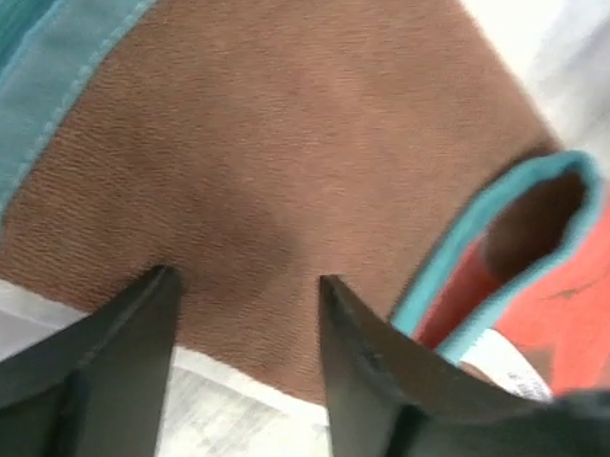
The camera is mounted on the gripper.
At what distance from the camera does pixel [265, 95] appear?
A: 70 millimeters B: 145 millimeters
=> B
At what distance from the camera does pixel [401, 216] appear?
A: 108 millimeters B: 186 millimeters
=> B
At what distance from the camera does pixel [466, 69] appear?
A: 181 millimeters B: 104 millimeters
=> A
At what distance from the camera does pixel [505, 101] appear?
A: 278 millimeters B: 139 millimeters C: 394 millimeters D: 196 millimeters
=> D
